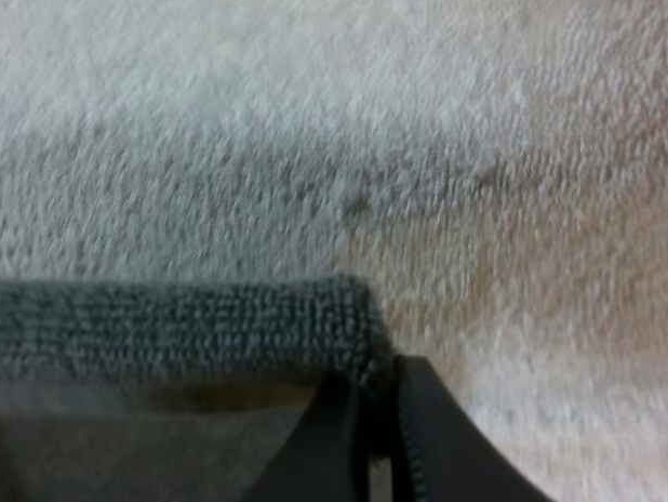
Operator: I'd like the distance from the camera to the surface at [642, 186].
A. 16.1 cm B. 7.4 cm
Robot: A. 16.1 cm
Operator: The surface at [450, 300] or the surface at [132, 262]: which one is farther away from the camera?
A. the surface at [132, 262] B. the surface at [450, 300]
Robot: A. the surface at [132, 262]
Operator: Camera-to-surface at [480, 373] range?
A. 17.6 cm B. 10.0 cm
Robot: A. 17.6 cm
